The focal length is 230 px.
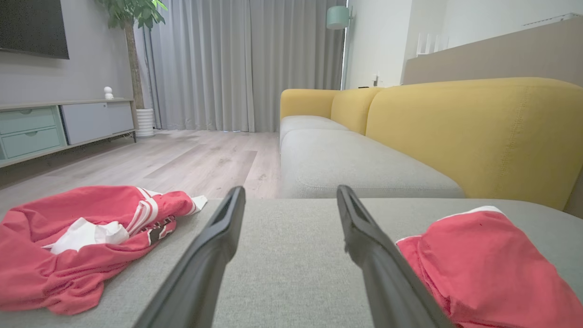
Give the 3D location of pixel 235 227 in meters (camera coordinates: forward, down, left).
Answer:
(0.084, 0.023, 0.021)

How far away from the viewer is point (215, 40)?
3.424m

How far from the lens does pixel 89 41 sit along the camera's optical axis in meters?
2.386

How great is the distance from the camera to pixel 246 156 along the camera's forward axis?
2256mm

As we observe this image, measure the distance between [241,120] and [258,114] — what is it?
11.31 inches

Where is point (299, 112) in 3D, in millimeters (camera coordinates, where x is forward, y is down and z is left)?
(2928, -644, -103)

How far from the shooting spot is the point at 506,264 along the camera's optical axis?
0.241 meters

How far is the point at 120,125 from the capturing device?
2.402 m

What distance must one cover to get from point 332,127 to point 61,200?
1.671m

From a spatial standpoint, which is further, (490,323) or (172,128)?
(172,128)

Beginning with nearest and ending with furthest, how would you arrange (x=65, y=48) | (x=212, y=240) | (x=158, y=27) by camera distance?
(x=212, y=240)
(x=65, y=48)
(x=158, y=27)

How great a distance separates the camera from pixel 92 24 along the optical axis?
2415 millimetres

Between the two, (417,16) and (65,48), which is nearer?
(417,16)

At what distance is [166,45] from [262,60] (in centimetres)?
143.0

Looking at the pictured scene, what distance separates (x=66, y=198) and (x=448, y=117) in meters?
1.116

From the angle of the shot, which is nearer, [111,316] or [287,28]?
[111,316]

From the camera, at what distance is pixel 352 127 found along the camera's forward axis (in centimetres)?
197.9

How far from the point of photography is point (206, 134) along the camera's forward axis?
3.338 meters

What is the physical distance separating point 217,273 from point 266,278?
0.717 feet

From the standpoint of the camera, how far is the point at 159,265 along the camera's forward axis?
0.915ft

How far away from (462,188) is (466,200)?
31.0cm

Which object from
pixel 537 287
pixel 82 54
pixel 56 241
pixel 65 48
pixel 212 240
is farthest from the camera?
pixel 82 54

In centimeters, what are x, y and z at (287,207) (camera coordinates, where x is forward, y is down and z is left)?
(45.3, 8.6, 0.7)
